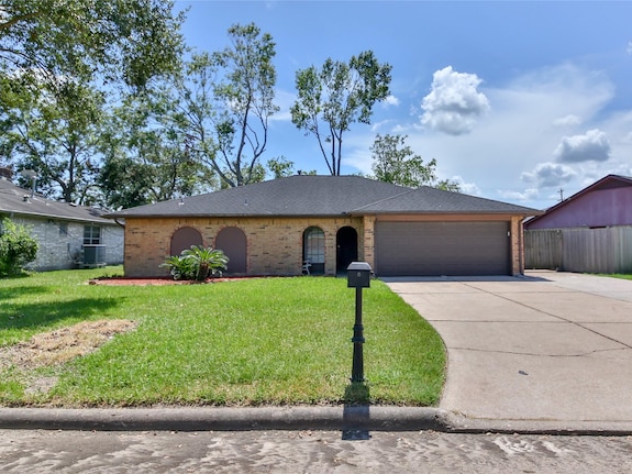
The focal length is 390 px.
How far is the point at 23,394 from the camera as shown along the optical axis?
3.83 metres

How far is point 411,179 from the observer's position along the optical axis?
3656 centimetres

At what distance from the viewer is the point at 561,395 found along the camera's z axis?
12.6 ft

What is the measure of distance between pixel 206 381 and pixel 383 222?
12490 millimetres

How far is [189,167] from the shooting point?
3415 cm

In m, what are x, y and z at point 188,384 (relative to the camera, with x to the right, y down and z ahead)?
(-1.28, 1.48, 3.96)

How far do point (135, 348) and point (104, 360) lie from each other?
504 mm

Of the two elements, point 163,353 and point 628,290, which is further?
point 628,290

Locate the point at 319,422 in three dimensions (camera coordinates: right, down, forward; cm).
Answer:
(3, 161, 339)

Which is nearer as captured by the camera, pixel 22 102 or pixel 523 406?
pixel 523 406

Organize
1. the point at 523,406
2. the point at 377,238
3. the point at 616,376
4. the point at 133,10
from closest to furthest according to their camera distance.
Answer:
the point at 523,406
the point at 616,376
the point at 133,10
the point at 377,238

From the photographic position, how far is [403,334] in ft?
19.4

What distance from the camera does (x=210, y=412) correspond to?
3.45 metres

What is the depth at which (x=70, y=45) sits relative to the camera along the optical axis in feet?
31.9

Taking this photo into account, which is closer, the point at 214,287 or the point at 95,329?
the point at 95,329

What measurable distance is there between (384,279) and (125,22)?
11167 millimetres

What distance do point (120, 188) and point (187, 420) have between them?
115ft

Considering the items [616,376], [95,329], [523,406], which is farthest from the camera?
[95,329]

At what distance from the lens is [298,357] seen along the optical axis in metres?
4.74

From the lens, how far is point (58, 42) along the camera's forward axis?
31.3 ft

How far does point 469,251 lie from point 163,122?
87.4ft

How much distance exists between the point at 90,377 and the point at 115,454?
1482 mm

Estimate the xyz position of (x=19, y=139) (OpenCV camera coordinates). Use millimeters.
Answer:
(-24327, -8031, 32599)
